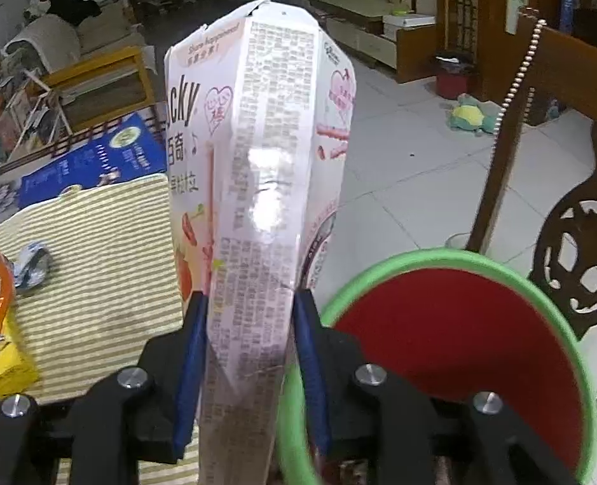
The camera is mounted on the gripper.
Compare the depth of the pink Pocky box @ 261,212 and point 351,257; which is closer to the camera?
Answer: The pink Pocky box @ 261,212.
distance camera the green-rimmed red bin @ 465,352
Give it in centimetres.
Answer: Around 33.8 cm.
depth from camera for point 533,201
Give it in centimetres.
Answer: Around 146.6 cm.
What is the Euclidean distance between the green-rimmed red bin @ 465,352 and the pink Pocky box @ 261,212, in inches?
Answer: Around 12.2 in.
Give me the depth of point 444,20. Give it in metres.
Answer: Around 2.064 m.
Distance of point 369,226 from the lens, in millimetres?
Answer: Around 1466 mm.
